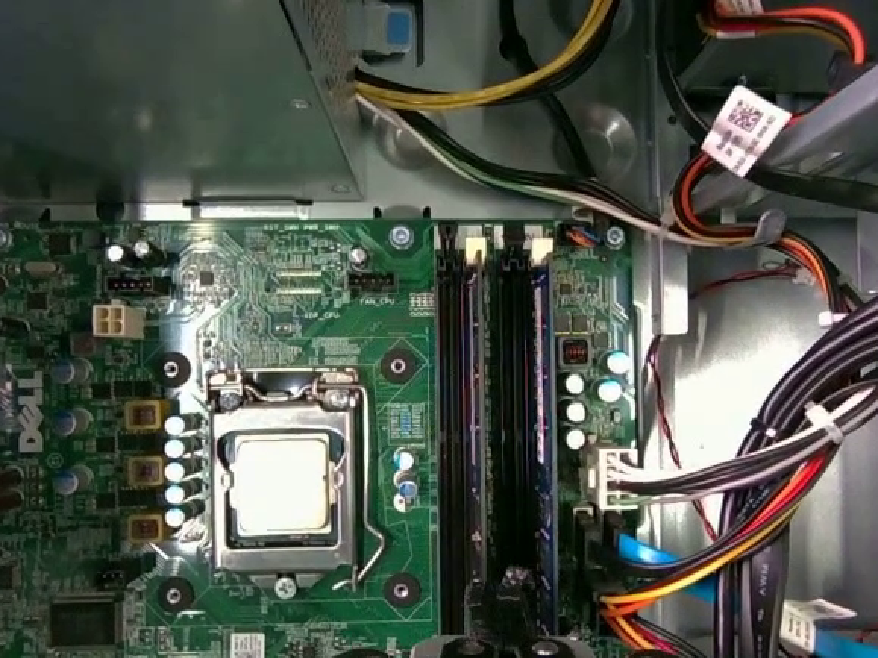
**I need the width of the processor socket.**
1.2 inches

**distance camera the processor socket**
7.6 inches

**distance from the processor socket seen at x=281, y=488 to the green motherboard seen at x=281, y=303?**
2.4 inches

